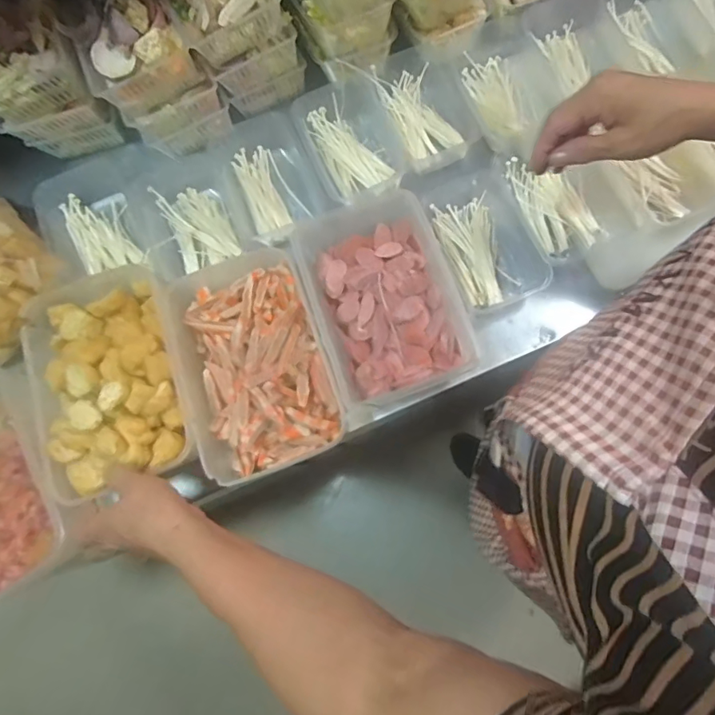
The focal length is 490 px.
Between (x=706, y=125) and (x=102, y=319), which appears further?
(x=102, y=319)

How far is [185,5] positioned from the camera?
0.51 metres

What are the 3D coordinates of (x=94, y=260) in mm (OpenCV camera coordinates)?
(-320, -122, 626)

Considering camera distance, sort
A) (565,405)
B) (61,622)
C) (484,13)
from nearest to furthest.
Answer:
(565,405) → (484,13) → (61,622)

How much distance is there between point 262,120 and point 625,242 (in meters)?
0.46

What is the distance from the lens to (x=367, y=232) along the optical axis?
22.63 inches

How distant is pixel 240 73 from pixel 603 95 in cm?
41.2

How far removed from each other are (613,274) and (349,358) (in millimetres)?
318

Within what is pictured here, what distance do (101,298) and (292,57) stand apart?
0.36 metres

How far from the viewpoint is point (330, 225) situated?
56.9cm

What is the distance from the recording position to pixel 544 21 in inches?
21.88

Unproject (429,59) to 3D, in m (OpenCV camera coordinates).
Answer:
(0.092, -0.381, 0.587)

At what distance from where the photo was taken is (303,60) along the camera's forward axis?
58.1cm

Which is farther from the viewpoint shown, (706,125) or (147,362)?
(147,362)

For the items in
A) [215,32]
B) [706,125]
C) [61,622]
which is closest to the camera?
[706,125]

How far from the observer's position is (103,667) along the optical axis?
170.6 cm

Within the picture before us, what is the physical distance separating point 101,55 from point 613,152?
1.698 feet

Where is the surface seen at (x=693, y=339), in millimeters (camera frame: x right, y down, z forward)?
(159, -9, 218)

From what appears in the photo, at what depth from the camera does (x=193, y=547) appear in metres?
0.42

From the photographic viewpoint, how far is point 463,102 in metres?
0.56

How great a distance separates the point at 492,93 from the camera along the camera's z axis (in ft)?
1.84

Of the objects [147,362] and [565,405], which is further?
[147,362]

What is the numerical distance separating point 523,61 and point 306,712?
0.68m
